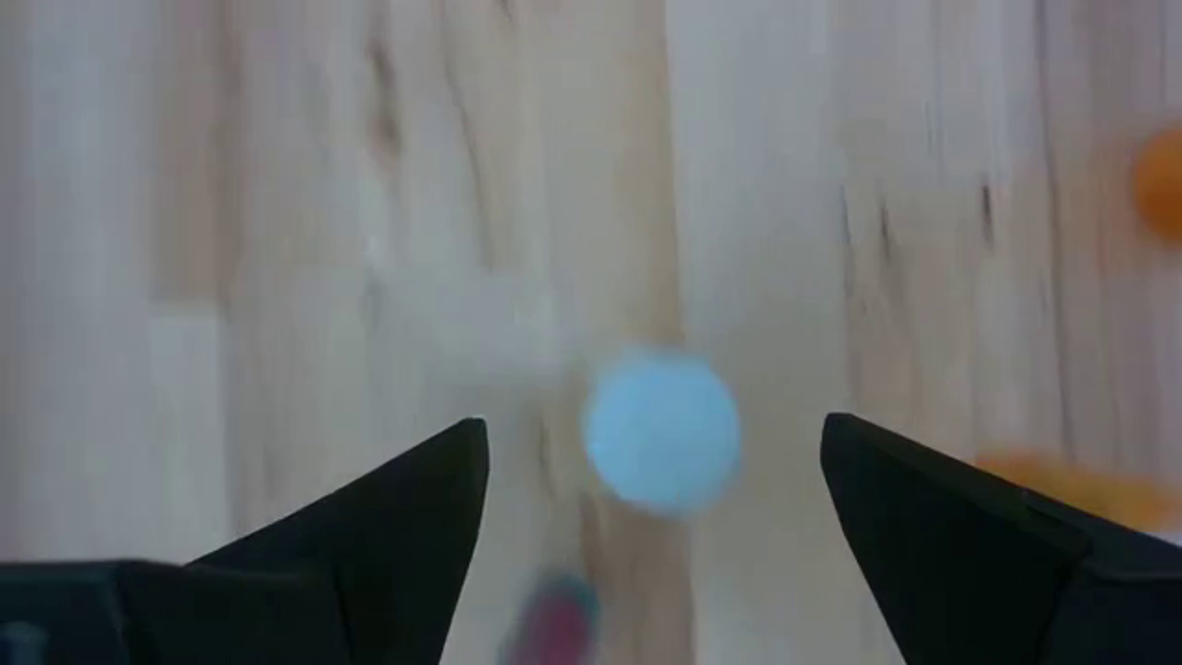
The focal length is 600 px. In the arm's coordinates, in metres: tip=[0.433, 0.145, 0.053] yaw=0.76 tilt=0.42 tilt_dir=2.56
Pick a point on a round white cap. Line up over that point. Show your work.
Round white cap: pixel (660, 431)
Going straight down, the gripper lands at: (651, 443)
Error right in the picture: about 0.001 m
Error up in the picture: about 0.003 m
Picture right, in the arm's axes = (cos(yaw), sin(yaw)) = (cos(0.76), sin(0.76)) = (0.725, 0.689)
Picture up, in the arm's axes = (-sin(yaw), cos(yaw)) = (-0.689, 0.725)
Move = error right * picture right + error up * picture up = 0.001 * (0.725, 0.689) + 0.003 * (-0.689, 0.725) = (-0.001, 0.003) m
Goal = tip + move = (0.433, 0.145) + (-0.001, 0.003) = (0.432, 0.148) m
Length of the move = sqrt((-0.001)^2 + 0.003^2) = 0.003 m
Lined up already (within 0.02 m)? 0.003 < 0.02, so yes
